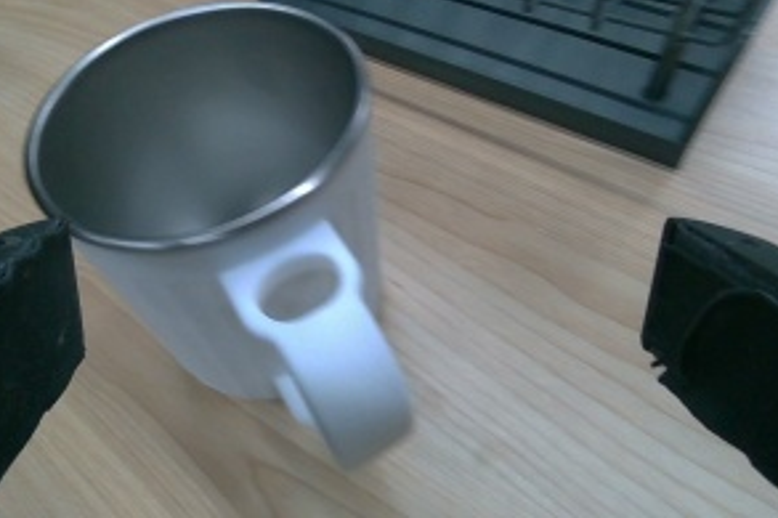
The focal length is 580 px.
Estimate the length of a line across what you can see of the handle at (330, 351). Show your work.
Actual size ≈ 4.5 cm
Edge pixels: (278, 250), (381, 450)
Size in the image = √((381 - 278)² + (450 - 250)²) = 225 px
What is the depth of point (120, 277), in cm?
13.0
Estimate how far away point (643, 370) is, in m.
0.182
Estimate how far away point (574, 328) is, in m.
0.194
